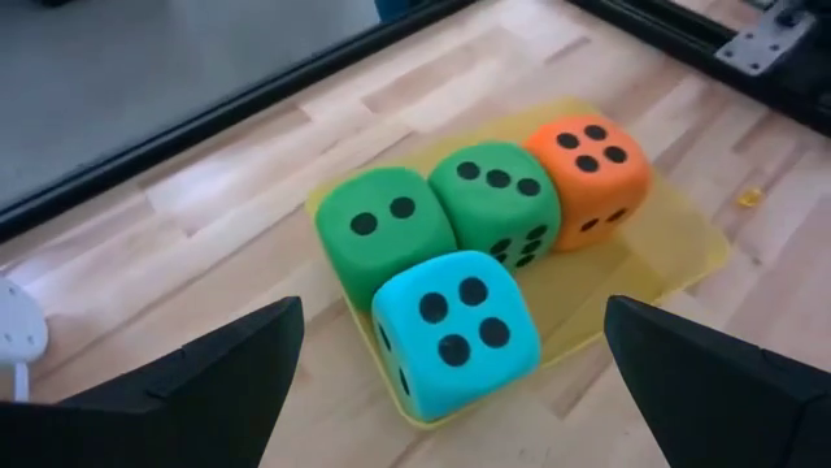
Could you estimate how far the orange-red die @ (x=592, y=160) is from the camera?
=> 30.3 cm
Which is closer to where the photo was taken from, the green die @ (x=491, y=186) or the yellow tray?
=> The green die
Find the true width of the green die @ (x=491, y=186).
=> 7.5 cm
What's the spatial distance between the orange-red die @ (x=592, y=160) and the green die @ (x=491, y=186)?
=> 8.0 cm
